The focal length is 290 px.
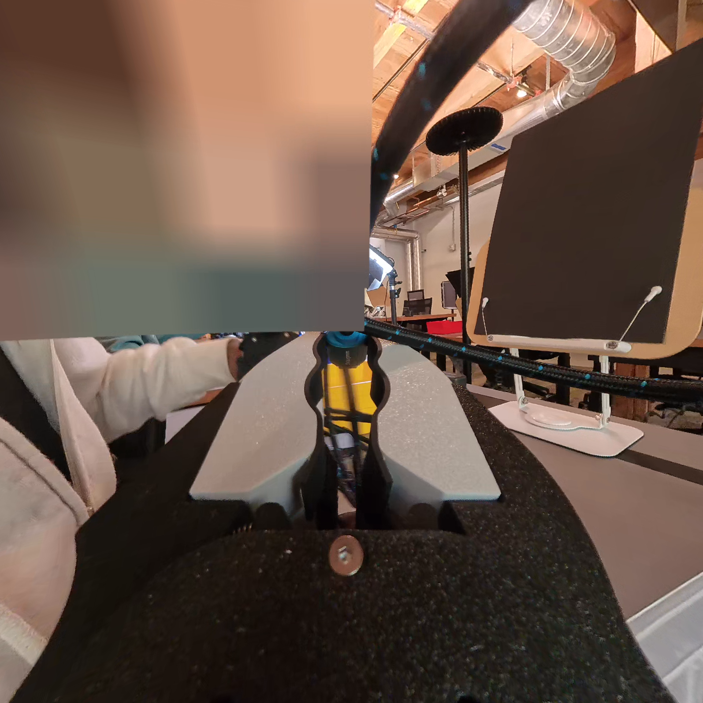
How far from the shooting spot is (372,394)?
10.9cm

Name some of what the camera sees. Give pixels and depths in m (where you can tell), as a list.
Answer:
- white stand (564, 428): 0.513 m
- blue collar (347, 340)
- black disc (464, 129): 1.609 m

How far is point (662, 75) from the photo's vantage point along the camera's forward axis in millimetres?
445

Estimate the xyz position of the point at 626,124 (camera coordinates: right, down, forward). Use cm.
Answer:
(43.7, -36.1, 46.9)

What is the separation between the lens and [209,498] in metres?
0.06

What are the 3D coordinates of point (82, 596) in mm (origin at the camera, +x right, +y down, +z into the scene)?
(-44, 40, 48)

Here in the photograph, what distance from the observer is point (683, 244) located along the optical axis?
393mm

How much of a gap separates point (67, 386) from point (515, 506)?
33.5cm

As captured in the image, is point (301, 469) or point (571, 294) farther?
point (571, 294)

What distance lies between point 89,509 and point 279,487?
0.836 feet

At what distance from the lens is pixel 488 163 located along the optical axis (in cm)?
481.8

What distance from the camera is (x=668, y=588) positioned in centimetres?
23.2

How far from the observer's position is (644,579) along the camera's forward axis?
0.24m

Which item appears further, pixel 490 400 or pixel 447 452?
pixel 490 400

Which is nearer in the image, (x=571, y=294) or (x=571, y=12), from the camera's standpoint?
(x=571, y=294)

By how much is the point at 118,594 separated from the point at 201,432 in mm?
34

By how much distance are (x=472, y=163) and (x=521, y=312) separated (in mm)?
3903

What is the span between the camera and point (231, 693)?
37mm
